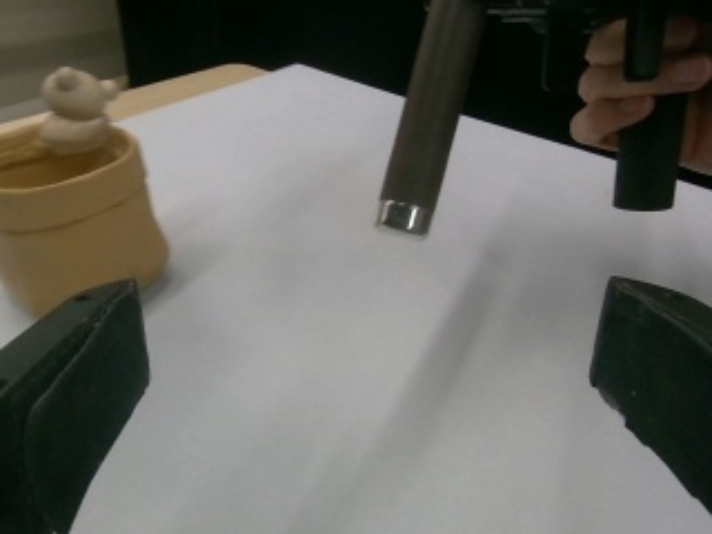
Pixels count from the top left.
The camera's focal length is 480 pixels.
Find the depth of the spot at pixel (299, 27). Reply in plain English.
The spot at pixel (299, 27) lies at roughly 42.0 in from the camera.
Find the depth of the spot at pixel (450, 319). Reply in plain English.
The spot at pixel (450, 319) lies at roughly 10.9 in from the camera.
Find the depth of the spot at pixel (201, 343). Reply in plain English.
The spot at pixel (201, 343) lies at roughly 9.2 in from the camera.
